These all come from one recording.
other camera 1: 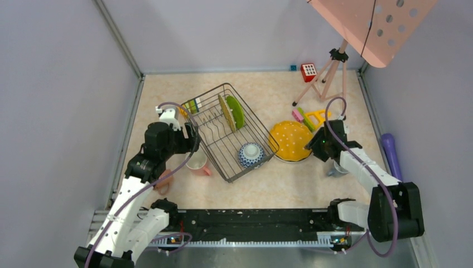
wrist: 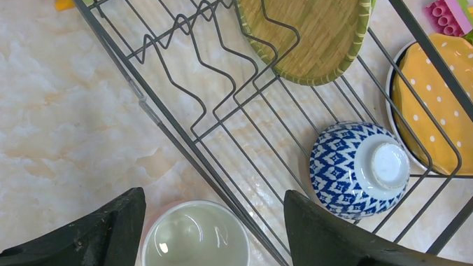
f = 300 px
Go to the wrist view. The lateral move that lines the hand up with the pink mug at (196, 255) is 0.016 metres left.
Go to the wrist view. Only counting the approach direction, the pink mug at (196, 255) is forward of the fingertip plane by 0.043 metres.
